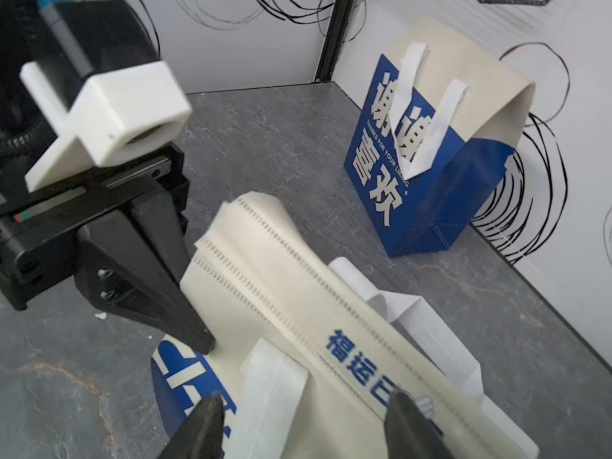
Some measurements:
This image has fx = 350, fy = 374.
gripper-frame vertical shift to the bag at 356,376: down 3.0 cm
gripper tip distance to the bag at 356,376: 5.0 cm
